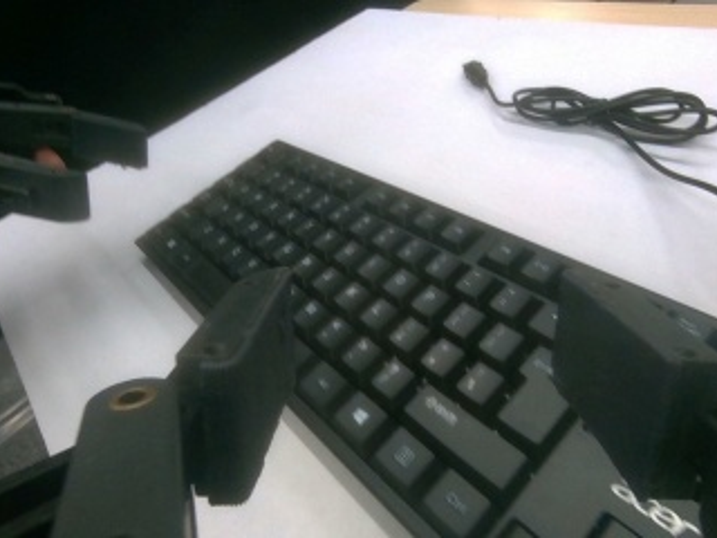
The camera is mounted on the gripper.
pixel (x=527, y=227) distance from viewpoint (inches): 10.2
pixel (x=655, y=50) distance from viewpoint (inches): 13.9
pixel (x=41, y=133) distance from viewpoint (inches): 10.7
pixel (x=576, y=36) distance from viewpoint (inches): 15.8
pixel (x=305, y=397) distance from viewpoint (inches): 7.9
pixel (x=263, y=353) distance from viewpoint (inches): 3.1
